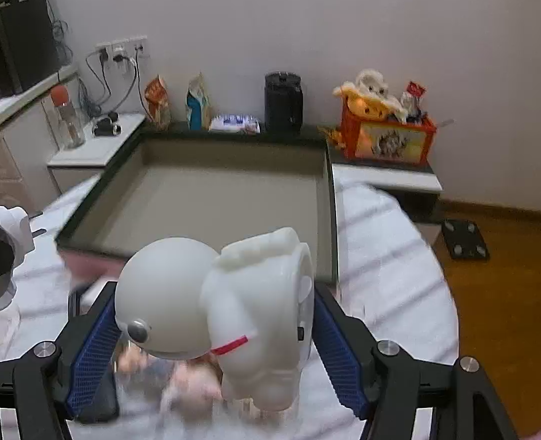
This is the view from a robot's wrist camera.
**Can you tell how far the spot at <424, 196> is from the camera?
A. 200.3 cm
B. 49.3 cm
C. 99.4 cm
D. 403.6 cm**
C.

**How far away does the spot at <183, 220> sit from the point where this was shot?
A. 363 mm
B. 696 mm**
A.

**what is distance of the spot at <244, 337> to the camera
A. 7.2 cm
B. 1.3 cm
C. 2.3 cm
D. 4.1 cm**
A.

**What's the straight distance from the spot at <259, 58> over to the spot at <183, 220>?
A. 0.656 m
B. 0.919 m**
B.

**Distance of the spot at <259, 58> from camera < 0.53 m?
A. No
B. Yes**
A.

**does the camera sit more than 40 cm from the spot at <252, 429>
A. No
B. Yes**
A.

